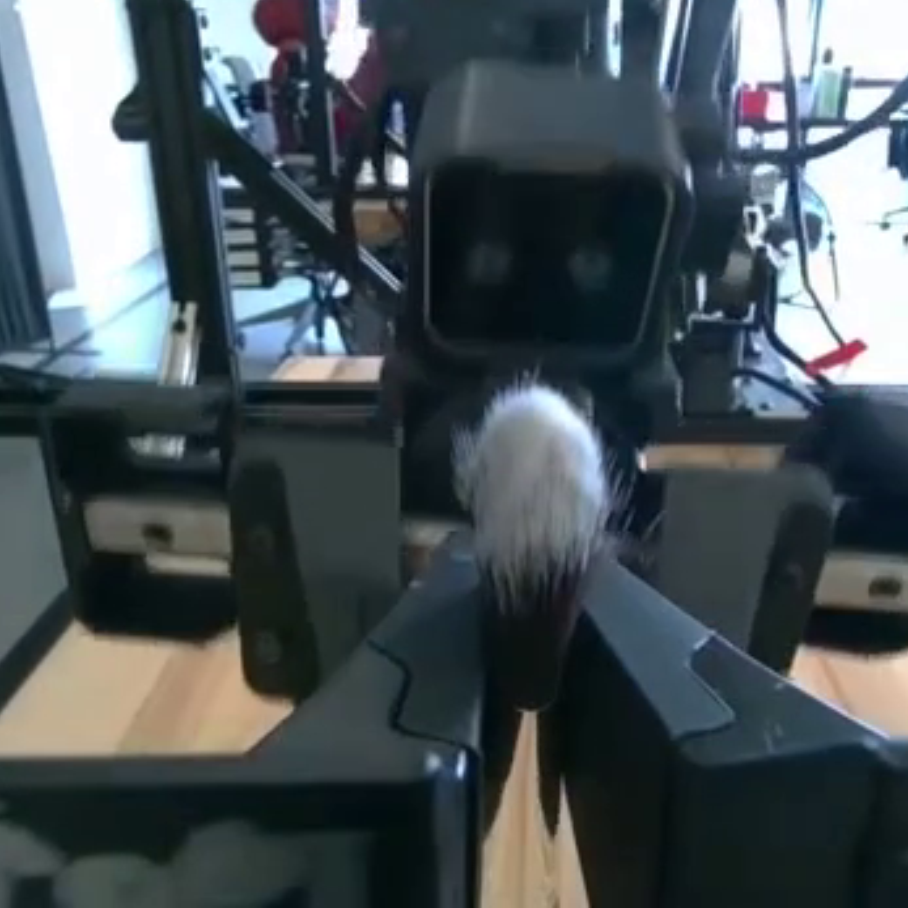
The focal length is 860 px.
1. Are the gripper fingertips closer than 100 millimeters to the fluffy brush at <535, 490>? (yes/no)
yes
